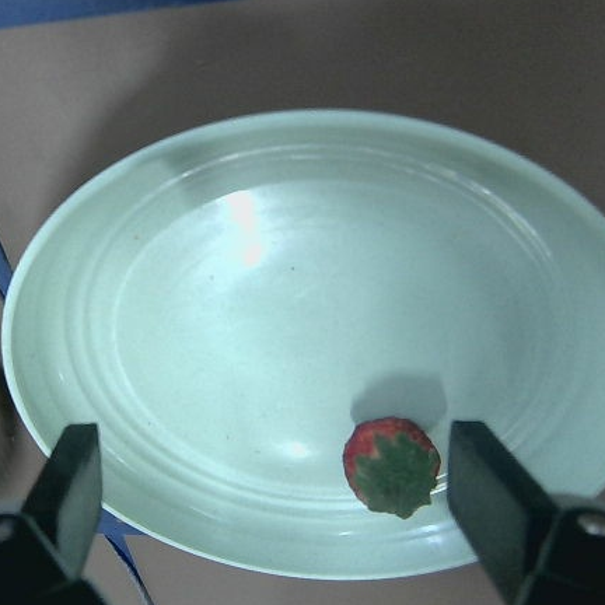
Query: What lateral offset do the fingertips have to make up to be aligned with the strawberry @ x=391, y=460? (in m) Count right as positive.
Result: +0.041
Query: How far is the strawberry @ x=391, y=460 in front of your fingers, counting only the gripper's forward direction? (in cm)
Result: 4.9
